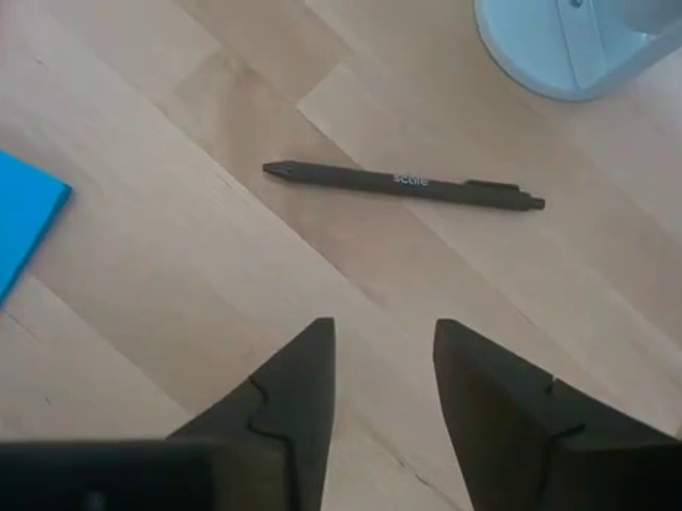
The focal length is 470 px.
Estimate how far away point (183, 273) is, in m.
0.219
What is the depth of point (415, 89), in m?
0.253
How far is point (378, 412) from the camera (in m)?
0.222
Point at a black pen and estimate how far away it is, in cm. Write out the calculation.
Position in the image: (503, 196)
Endpoints: (263, 169), (543, 200)
Size in the image = sqrt((543 - 263)**2 + (200 - 169)**2) = 282 px
Real size ~ 14.5 cm
Distance = focal length * real size / size in the image = 470 * 14.5 / 282 = 24.2 cm
